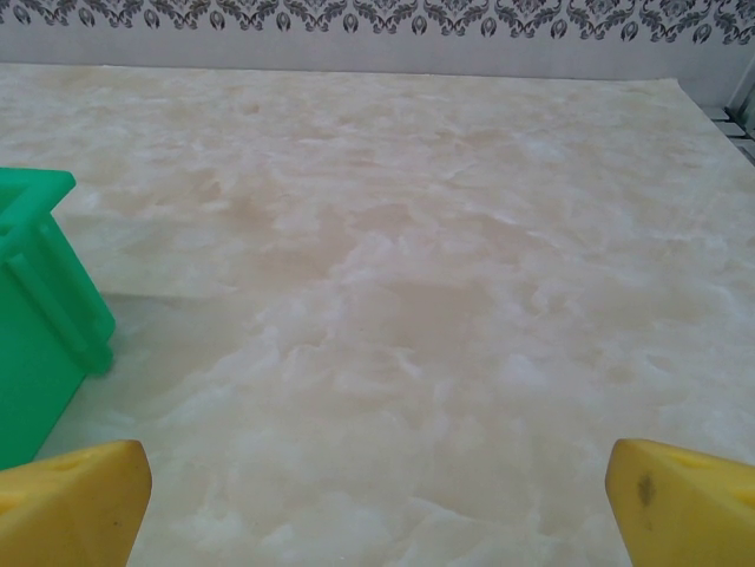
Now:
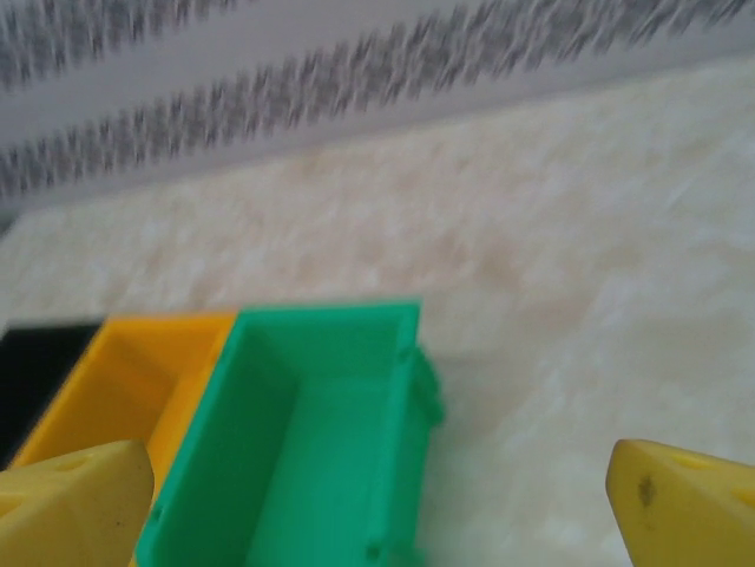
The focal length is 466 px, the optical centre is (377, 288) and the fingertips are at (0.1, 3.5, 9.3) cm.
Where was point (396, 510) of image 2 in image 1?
out of view
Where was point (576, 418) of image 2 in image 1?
[282, 378]
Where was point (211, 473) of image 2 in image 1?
out of view
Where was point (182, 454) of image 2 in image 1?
out of view
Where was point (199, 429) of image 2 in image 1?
out of view
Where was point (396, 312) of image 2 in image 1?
[25, 180]
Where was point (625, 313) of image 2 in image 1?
[376, 270]
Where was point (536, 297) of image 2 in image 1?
[283, 242]
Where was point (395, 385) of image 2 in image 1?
out of view
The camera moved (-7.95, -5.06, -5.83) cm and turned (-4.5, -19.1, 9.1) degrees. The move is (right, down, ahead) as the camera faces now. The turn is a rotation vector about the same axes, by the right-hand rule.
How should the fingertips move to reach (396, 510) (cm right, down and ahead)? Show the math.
Same point in image 1: out of view, so can't triangulate
Depth ≈ 21.9 cm
Right of the camera = (x − centre x) × depth ÷ focal length = (396 − 377) × 21.9 ÷ 466 = 0.9 cm
Down from the camera = (y − centre y) × depth ÷ focal length = (510 − 288) × 21.9 ÷ 466 = 10.4 cm
Offset = (right, down, depth) − fingertips = (0.9, 10.4, 21.9) − (0.1, 3.5, 9.3) = (0.8, 6.9, 12.6) cm
If I closed now, would that point be between the fingertips? no
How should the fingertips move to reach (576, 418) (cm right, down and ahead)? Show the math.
Same point in image 1: (282, 378)
Lens distortion: small
With the camera's turn undone = (282, 378) rotated by (4.5, 19.1, -9.1) degrees = (451, 341)
Disparity in x = 451 − 576 = -125 px
Pixels from centre = 451 − 377 = 74 px
Depth = (focal length × move right − pixels from centre × move ahead) ÷ disparity = (466 × (-7.95) − 74 × (-5.83)) ÷ (-125) = (-3704.7 − (-431.42)) ÷ (-125) = -3273.28 ÷ (-125) = 26.2 cm
Right of the camera = (x − centre x) × depth ÷ focal length = (576 − 377) × 26.2 ÷ 466 = 11.2 cm
Down from the camera = (y − centre y) × depth ÷ focal length = (418 − 288) × 26.2 ÷ 466 = 7.3 cm
Offset = (right, down, depth) − fingertips = (11.2, 7.3, 26.2) − (0.1, 3.5, 9.3) = (11.1, 3.8, 16.9) cm
If I closed now, would that point be between the fingertips? no
